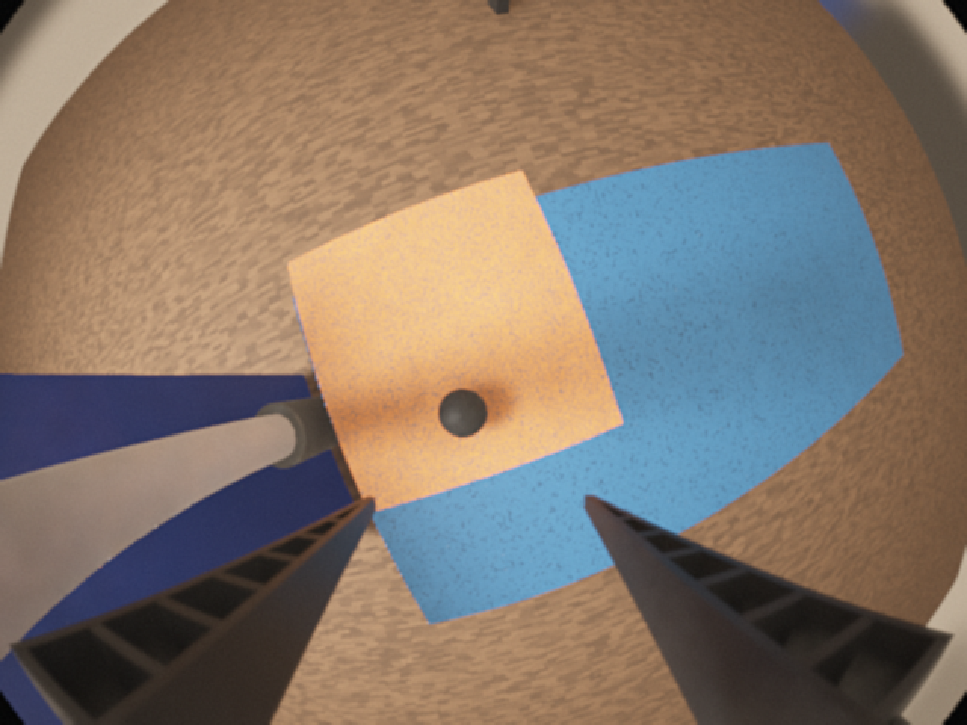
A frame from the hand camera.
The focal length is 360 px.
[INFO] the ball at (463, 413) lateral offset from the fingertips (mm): left: 17
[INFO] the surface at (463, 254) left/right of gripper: left
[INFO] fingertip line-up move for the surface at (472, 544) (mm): left: 10, down: 198
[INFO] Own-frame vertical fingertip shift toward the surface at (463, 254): up
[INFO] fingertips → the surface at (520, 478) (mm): 348
